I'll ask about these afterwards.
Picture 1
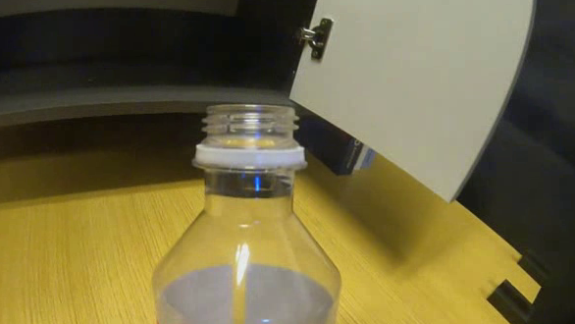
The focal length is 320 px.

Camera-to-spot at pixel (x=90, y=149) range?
Close to 37.5 centimeters.
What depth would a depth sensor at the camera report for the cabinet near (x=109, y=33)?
The depth is 42.6 centimeters.
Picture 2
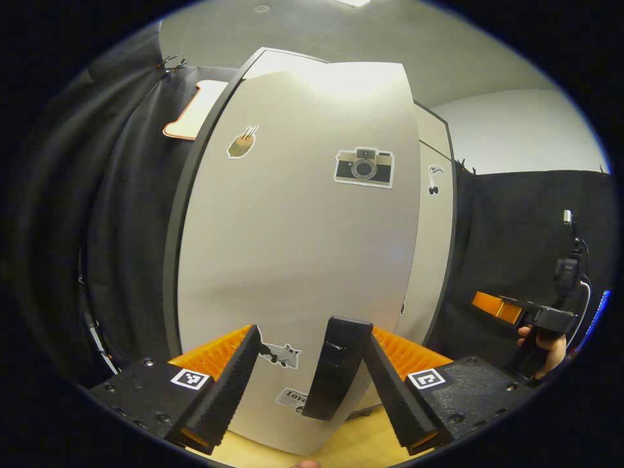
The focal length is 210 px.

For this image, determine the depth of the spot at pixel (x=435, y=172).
About 37.8 centimeters from the camera.
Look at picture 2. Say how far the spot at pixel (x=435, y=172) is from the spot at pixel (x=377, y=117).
Straight line: 30.0 centimeters.
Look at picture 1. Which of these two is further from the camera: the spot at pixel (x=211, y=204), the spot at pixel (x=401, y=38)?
That would be the spot at pixel (x=401, y=38).
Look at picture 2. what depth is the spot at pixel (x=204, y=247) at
Close to 19.9 centimeters.
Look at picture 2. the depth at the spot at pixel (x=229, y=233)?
Its depth is about 19.1 centimeters.
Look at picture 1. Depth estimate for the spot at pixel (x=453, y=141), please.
Looks like 22.9 centimeters.
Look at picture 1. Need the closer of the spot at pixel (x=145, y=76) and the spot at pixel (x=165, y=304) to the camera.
The spot at pixel (x=165, y=304), it seems.
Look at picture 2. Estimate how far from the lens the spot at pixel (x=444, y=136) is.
Depth: 40.6 centimeters.
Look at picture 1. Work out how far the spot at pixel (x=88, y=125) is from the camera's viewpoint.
About 43.9 centimeters.
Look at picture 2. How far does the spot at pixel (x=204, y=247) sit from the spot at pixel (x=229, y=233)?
My estimate is 3.8 centimeters.
